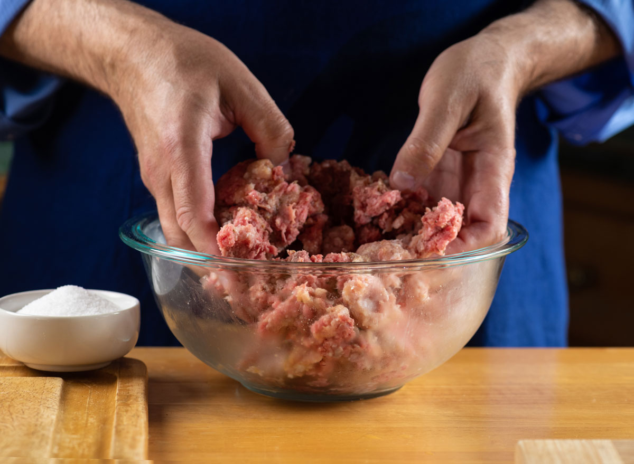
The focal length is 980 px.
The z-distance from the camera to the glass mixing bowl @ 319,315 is fifty-nine centimetres.
